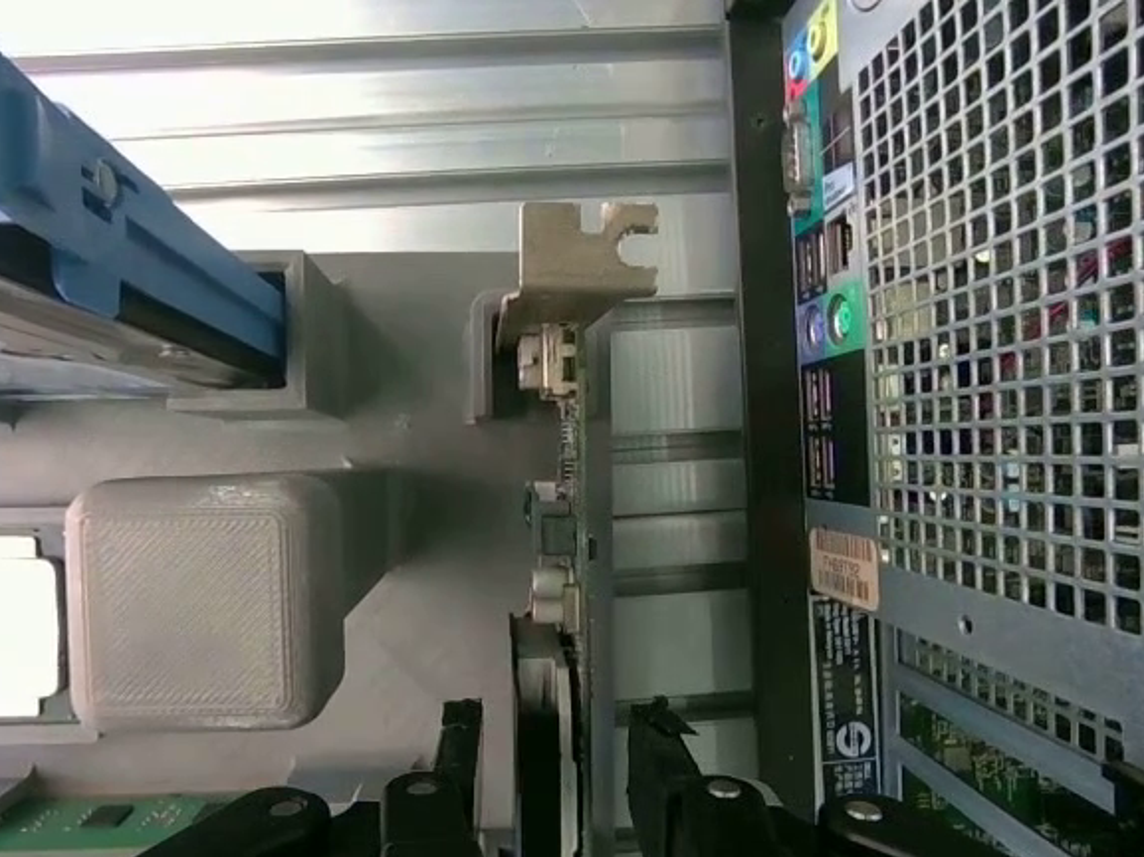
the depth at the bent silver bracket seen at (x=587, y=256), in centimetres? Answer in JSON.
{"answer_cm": 10.6}

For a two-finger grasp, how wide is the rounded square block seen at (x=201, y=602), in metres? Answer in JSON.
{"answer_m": 0.030}

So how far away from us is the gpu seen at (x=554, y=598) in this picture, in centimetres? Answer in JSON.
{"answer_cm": 15.7}

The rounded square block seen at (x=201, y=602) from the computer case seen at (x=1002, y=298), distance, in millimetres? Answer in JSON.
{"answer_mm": 134}

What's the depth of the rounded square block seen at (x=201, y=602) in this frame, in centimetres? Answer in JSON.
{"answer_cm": 8.6}

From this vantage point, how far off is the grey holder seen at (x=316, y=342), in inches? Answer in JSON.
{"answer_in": 7.7}

